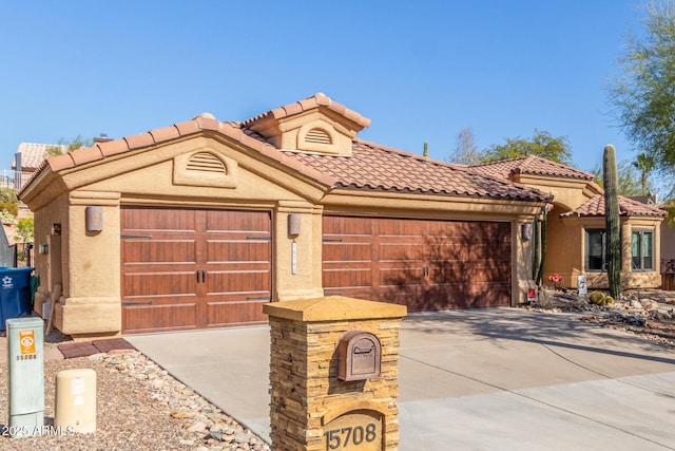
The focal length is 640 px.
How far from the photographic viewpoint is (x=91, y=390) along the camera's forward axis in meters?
6.26

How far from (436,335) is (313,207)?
146 inches

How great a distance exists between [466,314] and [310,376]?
11.4 m

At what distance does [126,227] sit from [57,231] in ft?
5.84

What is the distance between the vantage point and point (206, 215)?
12430 mm

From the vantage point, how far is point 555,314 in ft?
50.9

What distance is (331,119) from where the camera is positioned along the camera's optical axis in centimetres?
1603

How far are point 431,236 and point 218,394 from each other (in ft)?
29.2

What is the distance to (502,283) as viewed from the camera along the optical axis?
16719mm

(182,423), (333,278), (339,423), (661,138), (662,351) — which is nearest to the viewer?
(339,423)

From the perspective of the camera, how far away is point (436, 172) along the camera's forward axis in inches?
653

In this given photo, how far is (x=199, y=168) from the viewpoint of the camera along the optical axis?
12164 millimetres

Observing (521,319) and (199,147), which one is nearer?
(199,147)

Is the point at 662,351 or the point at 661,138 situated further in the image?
the point at 661,138

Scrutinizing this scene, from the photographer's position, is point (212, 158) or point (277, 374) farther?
point (212, 158)

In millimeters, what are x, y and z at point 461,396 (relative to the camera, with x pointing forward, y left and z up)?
(7730, -1505, -2074)

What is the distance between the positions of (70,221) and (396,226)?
23.7ft

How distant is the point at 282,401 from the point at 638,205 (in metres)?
23.8

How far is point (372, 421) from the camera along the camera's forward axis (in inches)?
183

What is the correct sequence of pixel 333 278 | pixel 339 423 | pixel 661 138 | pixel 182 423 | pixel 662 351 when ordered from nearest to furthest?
pixel 339 423 → pixel 182 423 → pixel 662 351 → pixel 333 278 → pixel 661 138

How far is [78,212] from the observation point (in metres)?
11.1

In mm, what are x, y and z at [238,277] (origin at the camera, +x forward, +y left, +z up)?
(12773, 1978, -1037)

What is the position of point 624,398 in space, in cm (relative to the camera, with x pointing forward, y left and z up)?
(786, -355, -213)
